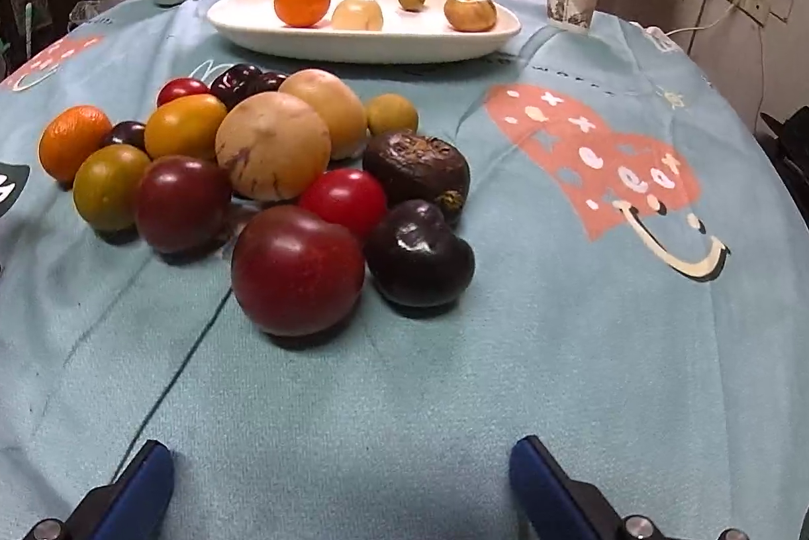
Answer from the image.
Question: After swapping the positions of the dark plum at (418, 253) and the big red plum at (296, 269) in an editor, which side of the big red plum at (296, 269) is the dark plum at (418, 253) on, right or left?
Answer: left

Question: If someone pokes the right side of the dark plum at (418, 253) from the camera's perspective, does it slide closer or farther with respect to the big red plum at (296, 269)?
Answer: closer

